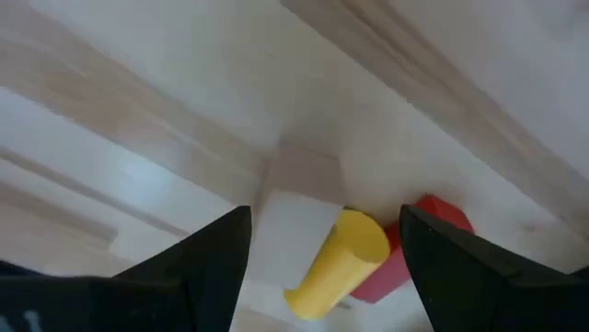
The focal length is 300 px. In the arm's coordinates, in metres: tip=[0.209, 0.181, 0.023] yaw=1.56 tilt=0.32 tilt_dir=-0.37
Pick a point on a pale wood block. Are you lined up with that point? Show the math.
Pale wood block: at (299, 199)
Spot straight below the gripper: (328, 206)
Offset right in the picture ≈ -0.011 m
Offset up in the picture ≈ 0.003 m
Picture right, in the arm's axes = (cos(yaw), sin(yaw)) = (cos(1.56), sin(1.56)) = (0.011, 1.000)
Picture up, in the arm's axes = (-sin(yaw), cos(yaw)) = (-1.000, 0.011)
Move = offset right * picture right + offset up * picture up = -0.011 * (0.011, 1.000) + 0.003 * (-1.000, 0.011) = (-0.003, -0.011) m
Goal = tip + move = (0.209, 0.181) + (-0.003, -0.011) = (0.206, 0.170) m
Length of the move = sqrt((-0.003)^2 + (-0.011)^2) = 0.011 m
Lined up (within 0.02 m)? 0.011 < 0.02, so yes
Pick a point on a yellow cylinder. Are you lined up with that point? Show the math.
Yellow cylinder: at (336, 263)
Spot straight below the gripper: (328, 206)
Offset right in the picture ≈ 0.005 m
Offset up in the picture ≈ -0.037 m
Picture right, in the arm's axes = (cos(yaw), sin(yaw)) = (cos(1.56), sin(1.56)) = (0.011, 1.000)
Picture up, in the arm's axes = (-sin(yaw), cos(yaw)) = (-1.000, 0.011)
Move = offset right * picture right + offset up * picture up = 0.005 * (0.011, 1.000) + (-0.037) * (-1.000, 0.011) = (0.037, 0.005) m
Goal = tip + move = (0.209, 0.181) + (0.037, 0.005) = (0.246, 0.186) m
Length of the move = sqrt(0.037^2 + 0.005^2) = 0.037 m
Lined up (within 0.02 m)? 0.037 >= 0.02, so no
